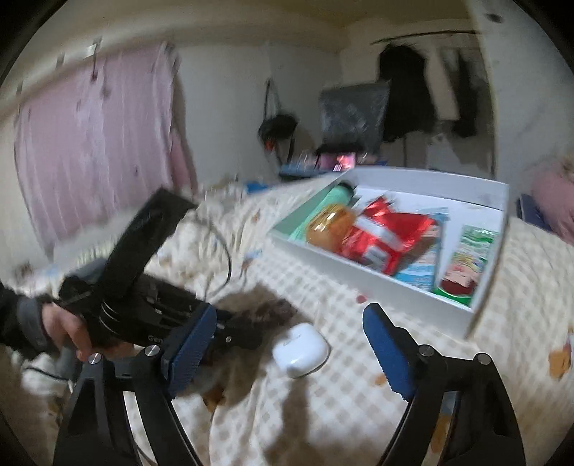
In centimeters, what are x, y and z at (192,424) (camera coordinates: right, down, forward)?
(-7.7, 14.1, 12.0)

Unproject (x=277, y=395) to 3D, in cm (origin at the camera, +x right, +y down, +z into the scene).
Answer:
(-0.9, 11.1, 13.8)

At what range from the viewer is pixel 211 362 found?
0.565ft

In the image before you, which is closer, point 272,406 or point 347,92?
point 272,406

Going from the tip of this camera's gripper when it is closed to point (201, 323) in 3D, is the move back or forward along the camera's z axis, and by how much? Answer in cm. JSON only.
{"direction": "back", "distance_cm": 4.2}

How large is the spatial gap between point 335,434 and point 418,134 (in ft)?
6.300

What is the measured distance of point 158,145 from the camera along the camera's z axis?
1162 millimetres

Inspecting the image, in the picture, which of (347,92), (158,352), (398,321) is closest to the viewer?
(158,352)

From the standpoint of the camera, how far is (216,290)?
287mm

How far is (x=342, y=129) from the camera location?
1.139 meters

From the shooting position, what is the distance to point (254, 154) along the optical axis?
1608 millimetres

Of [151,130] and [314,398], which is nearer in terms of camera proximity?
[314,398]

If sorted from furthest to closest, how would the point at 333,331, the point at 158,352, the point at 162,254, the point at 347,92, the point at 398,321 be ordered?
the point at 347,92 > the point at 162,254 > the point at 333,331 > the point at 398,321 > the point at 158,352

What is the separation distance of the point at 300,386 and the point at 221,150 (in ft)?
5.347

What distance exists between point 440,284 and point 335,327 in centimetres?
9.5

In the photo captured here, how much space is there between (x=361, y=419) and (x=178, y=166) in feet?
5.166

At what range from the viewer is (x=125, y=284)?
11.3 cm

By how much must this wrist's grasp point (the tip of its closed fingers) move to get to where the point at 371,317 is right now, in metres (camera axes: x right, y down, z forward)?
(0.038, -0.003, -0.033)

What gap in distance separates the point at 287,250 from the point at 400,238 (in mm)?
146

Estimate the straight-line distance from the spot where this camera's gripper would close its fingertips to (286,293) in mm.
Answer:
109

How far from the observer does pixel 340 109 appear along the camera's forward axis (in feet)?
3.628

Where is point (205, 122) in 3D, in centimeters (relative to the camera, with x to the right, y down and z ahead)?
(-59.5, -88.1, 131.7)

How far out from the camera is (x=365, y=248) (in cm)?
18.3

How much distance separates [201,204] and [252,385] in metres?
0.647

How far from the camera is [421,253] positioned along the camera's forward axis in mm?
180

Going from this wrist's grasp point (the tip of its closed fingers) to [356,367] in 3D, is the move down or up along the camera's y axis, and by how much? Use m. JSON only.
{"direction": "down", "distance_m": 0.046}

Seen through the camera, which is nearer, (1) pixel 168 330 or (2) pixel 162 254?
(1) pixel 168 330
